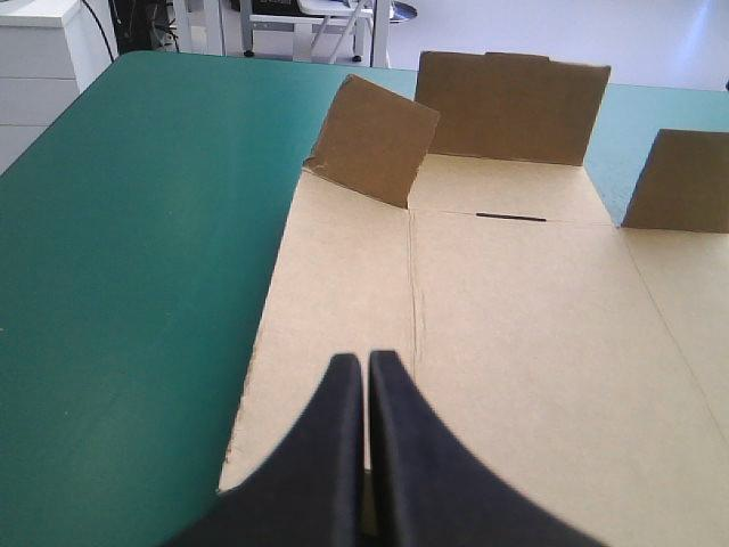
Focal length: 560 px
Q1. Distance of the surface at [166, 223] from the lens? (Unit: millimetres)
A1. 458mm.

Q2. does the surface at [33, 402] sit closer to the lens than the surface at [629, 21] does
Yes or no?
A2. Yes.

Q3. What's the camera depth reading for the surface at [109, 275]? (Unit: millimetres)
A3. 408mm.

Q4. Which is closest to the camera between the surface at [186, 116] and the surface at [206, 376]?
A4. The surface at [206, 376].

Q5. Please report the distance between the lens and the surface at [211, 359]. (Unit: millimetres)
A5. 353mm.

